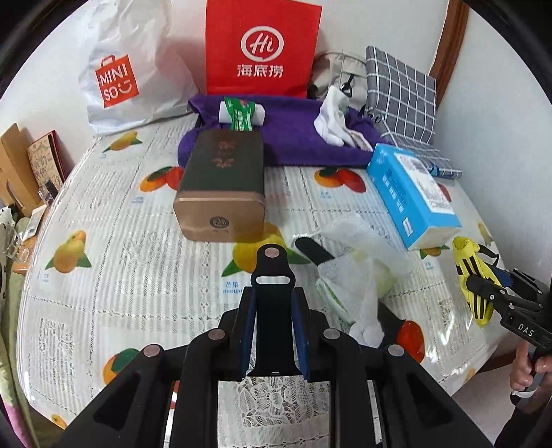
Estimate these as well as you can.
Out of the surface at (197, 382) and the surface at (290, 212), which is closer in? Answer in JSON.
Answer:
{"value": "surface at (197, 382)"}
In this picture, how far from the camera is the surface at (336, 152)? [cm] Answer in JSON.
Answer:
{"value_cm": 29}
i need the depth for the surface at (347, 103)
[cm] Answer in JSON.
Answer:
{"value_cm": 36}
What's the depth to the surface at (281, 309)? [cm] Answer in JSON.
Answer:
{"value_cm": 11}
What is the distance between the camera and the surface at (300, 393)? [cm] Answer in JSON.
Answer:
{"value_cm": 13}
